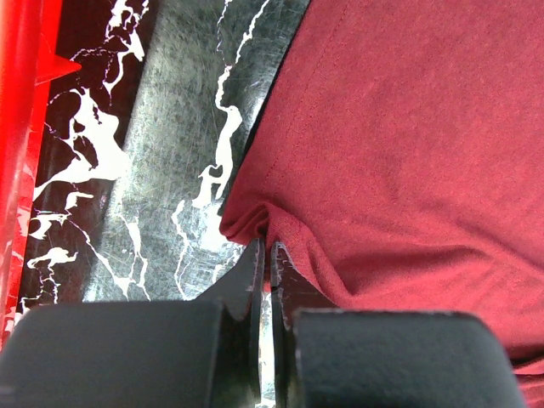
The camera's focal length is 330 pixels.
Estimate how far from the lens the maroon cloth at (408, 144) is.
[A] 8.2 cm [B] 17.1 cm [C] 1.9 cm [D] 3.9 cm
B
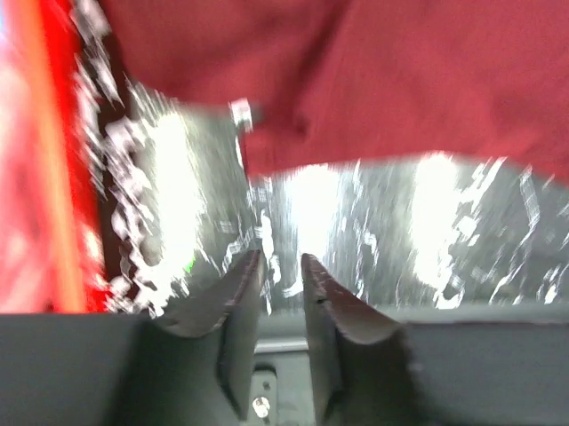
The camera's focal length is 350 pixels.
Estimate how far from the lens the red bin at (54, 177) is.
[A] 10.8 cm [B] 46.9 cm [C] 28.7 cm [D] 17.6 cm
D
